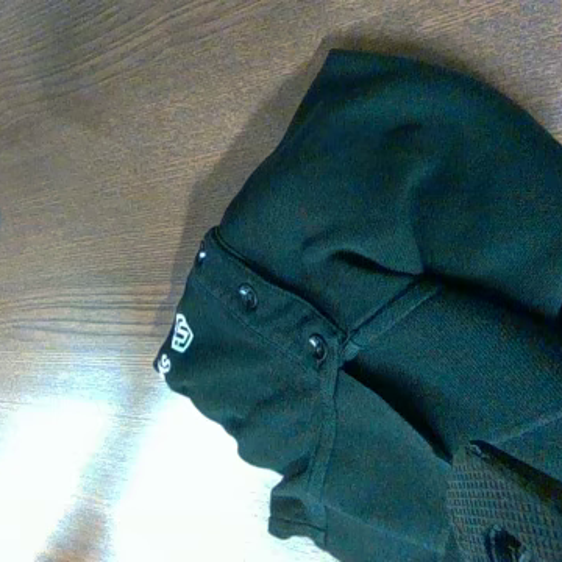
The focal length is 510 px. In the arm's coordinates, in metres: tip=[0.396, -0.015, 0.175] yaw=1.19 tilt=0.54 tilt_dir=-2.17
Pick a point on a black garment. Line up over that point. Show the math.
Black garment: at (419, 314)
Where the gripper would land: (388, 275)
Error right in the image ≈ 0.014 m
Error up in the image ≈ -0.013 m
Image right, in the arm's axes = (cos(yaw), sin(yaw)) = (cos(1.19), sin(1.19)) = (0.372, 0.928)
Image up, in the arm's axes = (-sin(yaw), cos(yaw)) = (-0.928, 0.372)
Move = error right × image right + error up × image up = 0.014 × (0.372, 0.928) + (-0.013) × (-0.928, 0.372) = (0.017, 0.008) m
Target = tip + move = (0.396, -0.015) + (0.017, 0.008) = (0.413, -0.007) m
Length of the move = √(0.017² + 0.008²) = 0.019 m
Already lined up (within 0.02 m)? 0.019 < 0.02, so yes
